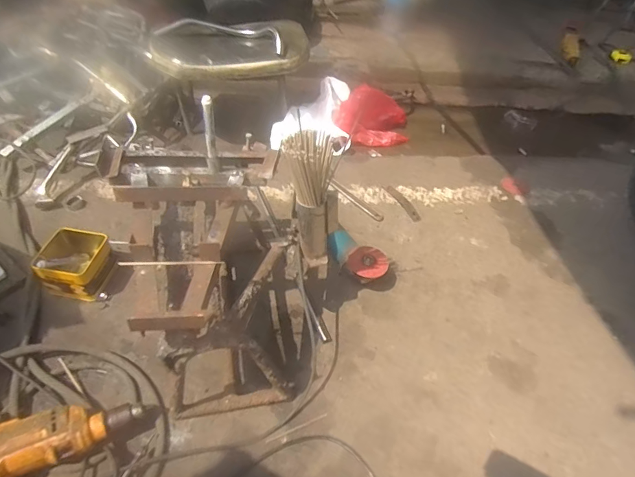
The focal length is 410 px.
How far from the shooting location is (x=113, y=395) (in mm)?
760

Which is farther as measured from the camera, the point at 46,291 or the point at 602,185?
the point at 602,185

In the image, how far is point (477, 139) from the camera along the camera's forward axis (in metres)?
1.50

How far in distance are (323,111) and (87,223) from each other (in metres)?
0.80

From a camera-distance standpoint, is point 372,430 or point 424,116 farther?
point 424,116

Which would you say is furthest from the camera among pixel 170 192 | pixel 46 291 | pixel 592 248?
pixel 592 248

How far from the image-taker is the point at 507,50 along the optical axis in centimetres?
168.1

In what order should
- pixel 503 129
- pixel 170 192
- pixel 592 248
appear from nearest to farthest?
pixel 170 192
pixel 592 248
pixel 503 129

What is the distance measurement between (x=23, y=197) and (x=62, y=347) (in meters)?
0.47

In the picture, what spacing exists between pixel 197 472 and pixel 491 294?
73.4cm

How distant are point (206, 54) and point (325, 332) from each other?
0.86 metres

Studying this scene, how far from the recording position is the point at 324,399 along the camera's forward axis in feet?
2.58

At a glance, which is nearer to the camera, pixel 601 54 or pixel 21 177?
pixel 21 177

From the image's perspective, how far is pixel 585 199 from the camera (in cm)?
123.9

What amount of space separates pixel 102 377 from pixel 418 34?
5.403ft

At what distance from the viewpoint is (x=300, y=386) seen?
80.2 cm

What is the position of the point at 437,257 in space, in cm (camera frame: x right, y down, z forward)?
(30.6, 4.9, 105.1)

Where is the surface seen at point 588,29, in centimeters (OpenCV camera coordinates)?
(122.0, -94.0, 185.9)

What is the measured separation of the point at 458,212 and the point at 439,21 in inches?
39.37

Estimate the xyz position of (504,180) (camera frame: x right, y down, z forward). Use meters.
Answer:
(0.582, -0.180, 1.285)

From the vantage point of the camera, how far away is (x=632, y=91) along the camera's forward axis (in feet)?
5.59

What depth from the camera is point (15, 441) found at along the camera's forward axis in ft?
2.03

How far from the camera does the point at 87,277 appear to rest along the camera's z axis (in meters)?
0.85
